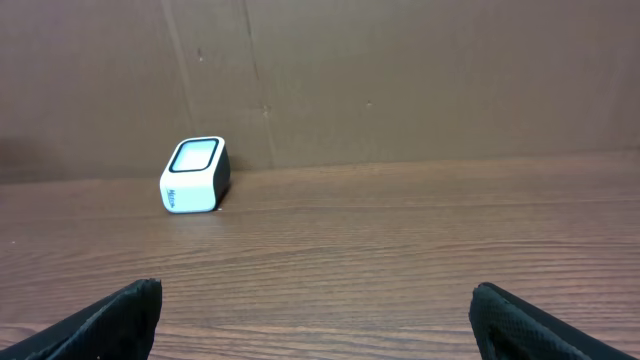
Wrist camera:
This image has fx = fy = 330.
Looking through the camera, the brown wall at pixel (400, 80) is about 56 cm away.
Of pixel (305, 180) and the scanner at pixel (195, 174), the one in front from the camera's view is the scanner at pixel (195, 174).
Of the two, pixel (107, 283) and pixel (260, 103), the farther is pixel (260, 103).
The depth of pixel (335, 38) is 54 cm.
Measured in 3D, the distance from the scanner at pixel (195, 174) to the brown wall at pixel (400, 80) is 38 cm.
